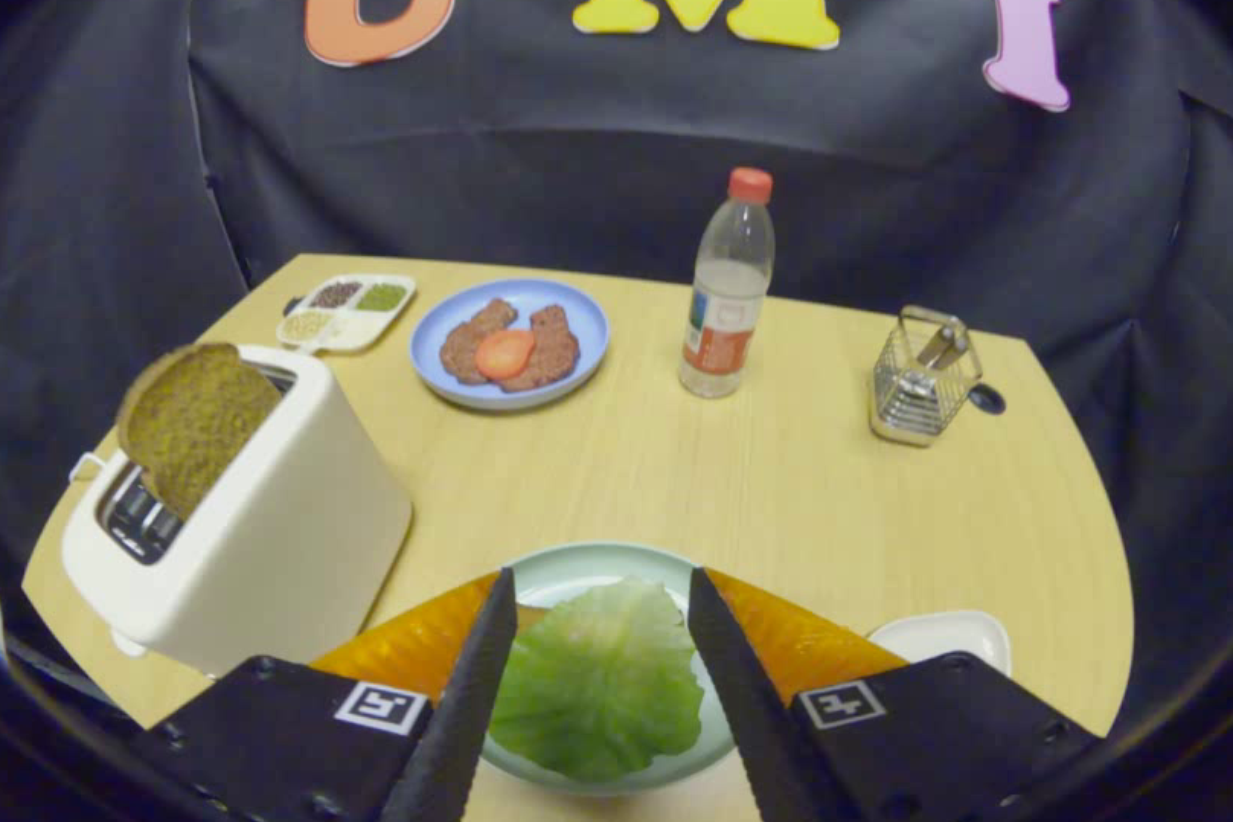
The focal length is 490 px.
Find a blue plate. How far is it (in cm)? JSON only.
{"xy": [528, 292], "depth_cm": 58.2}
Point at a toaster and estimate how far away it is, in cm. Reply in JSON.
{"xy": [236, 581], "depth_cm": 15.8}
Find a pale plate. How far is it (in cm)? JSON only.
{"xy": [563, 571], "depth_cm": 30.2}
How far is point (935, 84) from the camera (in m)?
0.451
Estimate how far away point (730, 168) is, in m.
0.624
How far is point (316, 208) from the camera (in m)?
0.724
